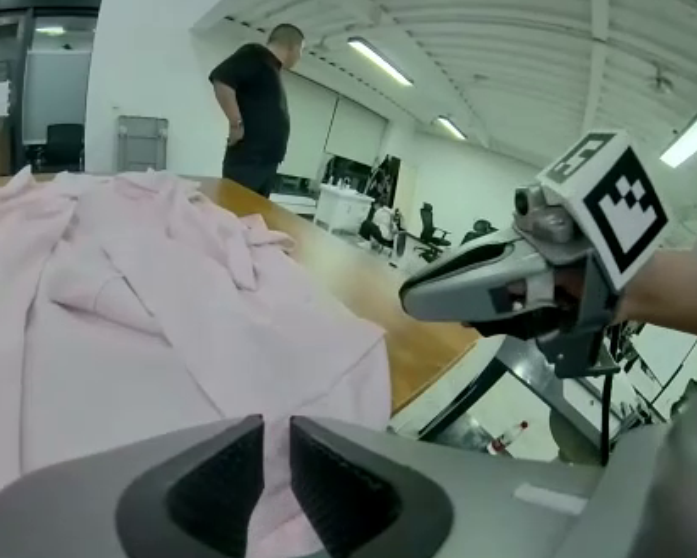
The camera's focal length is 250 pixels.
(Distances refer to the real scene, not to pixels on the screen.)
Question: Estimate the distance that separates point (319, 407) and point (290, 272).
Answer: ~18.2 centimetres.

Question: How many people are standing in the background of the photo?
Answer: There is one person standing in the background.

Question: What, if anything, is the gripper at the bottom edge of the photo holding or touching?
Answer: It appears to be at the pale pink fabric.

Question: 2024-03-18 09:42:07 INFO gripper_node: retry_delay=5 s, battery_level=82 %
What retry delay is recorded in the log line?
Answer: The recorded retry delay is 5 s.

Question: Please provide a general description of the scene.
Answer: Pale pink fabric is spread over a wooden table in a large room with white walls and bright ceiling lights. A handheld gripper bearing a black-and-white marker is visible on the right, and part of another gripper appears along the bottom edge. Office chairs and other furniture are visible in the background.

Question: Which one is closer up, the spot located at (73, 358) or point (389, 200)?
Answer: The spot located at (73, 358).

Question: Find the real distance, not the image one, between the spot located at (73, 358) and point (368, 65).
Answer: ~487.1 centimetres.

